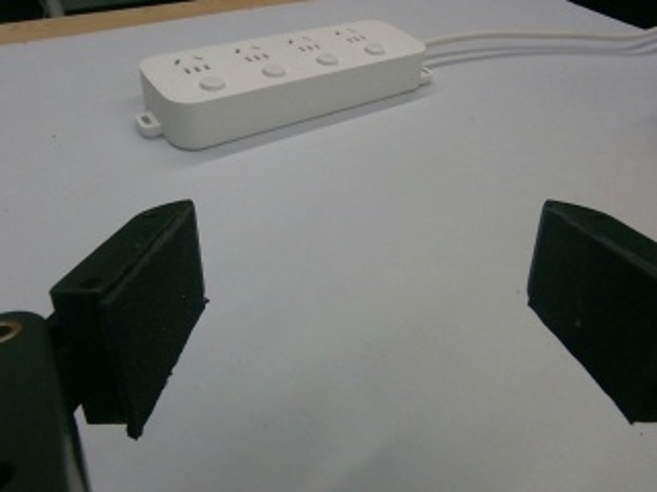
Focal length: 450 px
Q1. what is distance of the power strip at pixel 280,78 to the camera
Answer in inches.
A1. 11.0 inches

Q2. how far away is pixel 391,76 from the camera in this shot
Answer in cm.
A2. 32.5 centimetres

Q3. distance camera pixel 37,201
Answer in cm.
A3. 23.0 centimetres

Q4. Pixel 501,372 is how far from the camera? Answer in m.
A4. 0.182 metres

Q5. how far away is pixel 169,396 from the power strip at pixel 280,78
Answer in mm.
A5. 199 millimetres

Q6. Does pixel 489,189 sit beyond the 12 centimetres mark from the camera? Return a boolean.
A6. true

